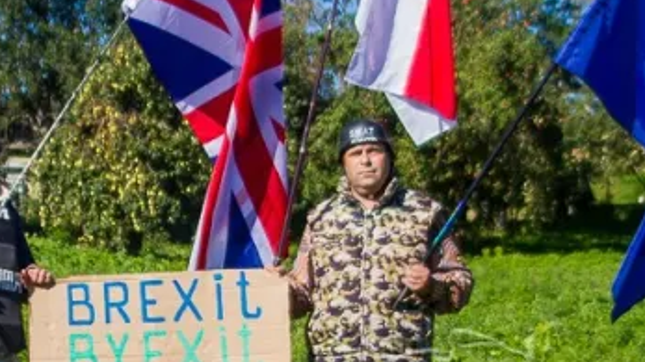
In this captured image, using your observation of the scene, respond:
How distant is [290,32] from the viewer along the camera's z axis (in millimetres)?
33833

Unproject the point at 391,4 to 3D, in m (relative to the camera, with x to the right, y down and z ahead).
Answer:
(0.34, -0.87, 6.29)

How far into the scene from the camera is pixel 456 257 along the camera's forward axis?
5389 mm

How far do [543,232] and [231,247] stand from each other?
34691 millimetres

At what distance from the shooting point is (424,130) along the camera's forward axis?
608cm

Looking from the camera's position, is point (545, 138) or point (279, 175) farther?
point (545, 138)

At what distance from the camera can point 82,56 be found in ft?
141

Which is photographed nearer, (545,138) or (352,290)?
(352,290)

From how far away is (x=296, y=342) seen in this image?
12837mm

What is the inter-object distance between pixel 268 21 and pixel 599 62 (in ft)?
6.04

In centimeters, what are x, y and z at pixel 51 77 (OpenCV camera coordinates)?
(-955, -366, 4409)

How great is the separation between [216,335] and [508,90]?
2669cm

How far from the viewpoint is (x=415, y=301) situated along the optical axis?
5188 mm

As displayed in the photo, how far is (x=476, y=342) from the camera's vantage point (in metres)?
13.0

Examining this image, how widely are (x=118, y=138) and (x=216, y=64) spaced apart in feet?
61.9

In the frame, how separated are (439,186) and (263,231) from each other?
24.9 meters

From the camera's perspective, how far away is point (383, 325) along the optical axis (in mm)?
5160

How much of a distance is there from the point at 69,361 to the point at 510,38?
27.1 meters

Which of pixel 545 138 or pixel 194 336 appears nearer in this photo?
pixel 194 336

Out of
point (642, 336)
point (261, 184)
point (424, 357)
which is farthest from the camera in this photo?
point (642, 336)

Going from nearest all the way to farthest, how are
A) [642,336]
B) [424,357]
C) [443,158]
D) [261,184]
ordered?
1. [424,357]
2. [261,184]
3. [642,336]
4. [443,158]

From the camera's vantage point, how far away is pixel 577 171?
35922mm

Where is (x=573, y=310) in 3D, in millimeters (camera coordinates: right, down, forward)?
(2959, 1540, 15236)
